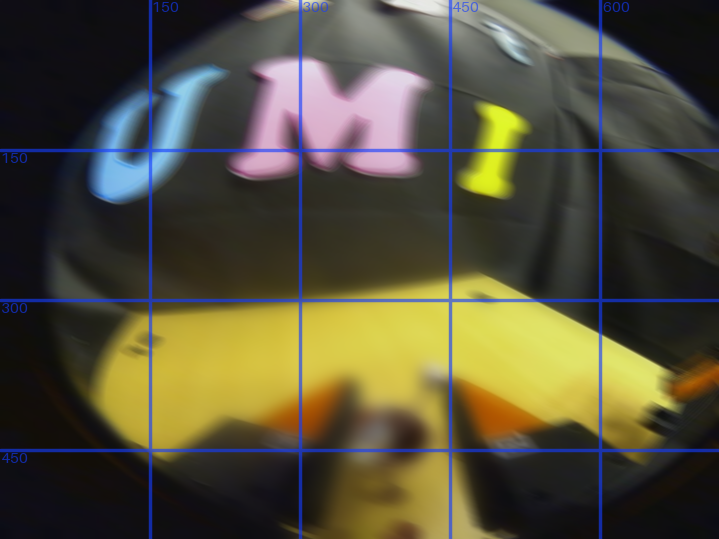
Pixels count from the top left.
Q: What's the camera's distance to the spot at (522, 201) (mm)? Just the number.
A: 564
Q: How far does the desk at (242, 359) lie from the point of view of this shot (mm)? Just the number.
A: 352
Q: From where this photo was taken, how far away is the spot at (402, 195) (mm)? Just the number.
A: 480
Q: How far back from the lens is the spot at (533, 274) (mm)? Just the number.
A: 697
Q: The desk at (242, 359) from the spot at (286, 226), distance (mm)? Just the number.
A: 291
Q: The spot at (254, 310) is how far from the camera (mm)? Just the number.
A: 511
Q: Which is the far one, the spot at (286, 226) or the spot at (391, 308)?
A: spot at (391, 308)
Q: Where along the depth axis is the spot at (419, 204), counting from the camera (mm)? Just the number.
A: 498
